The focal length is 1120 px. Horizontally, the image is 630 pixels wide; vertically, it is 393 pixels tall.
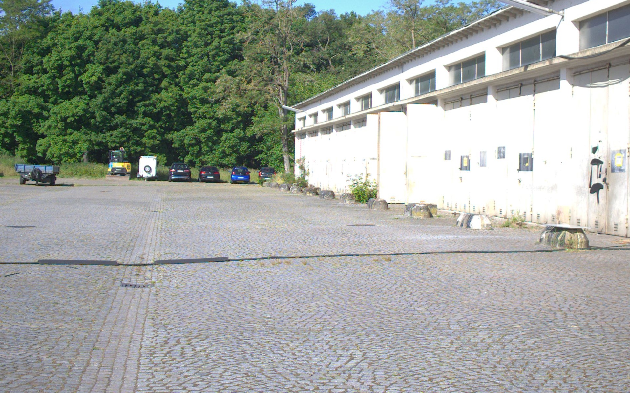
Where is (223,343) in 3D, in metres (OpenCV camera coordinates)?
(-0.79, 1.33, 9.95)

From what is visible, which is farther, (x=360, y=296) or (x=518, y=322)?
(x=360, y=296)

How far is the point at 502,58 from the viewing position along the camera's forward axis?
104 ft

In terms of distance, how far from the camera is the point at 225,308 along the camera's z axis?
12.4m

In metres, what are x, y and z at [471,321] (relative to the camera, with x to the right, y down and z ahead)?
(1.56, 1.26, 11.10)

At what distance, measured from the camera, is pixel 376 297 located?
43.5 ft

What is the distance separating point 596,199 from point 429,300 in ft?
43.2

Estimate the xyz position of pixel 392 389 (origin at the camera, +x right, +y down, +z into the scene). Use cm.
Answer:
(55, 136, 780)

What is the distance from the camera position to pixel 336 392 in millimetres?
7740

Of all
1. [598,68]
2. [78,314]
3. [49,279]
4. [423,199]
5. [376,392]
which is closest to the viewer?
[376,392]

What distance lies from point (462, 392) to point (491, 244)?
1377 cm

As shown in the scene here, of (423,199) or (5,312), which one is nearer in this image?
(5,312)

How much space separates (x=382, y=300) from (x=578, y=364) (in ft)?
14.5

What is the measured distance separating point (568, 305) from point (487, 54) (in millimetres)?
21891

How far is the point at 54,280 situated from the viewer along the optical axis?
14.9 meters

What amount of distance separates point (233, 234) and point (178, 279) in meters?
9.08

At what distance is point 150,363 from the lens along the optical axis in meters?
8.87

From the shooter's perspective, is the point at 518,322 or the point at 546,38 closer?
the point at 518,322

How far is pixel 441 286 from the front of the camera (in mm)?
14267

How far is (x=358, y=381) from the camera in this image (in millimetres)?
8156

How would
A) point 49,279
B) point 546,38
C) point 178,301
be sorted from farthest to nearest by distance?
point 546,38 > point 49,279 > point 178,301

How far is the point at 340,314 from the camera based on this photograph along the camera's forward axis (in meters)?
11.7

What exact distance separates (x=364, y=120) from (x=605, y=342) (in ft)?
152
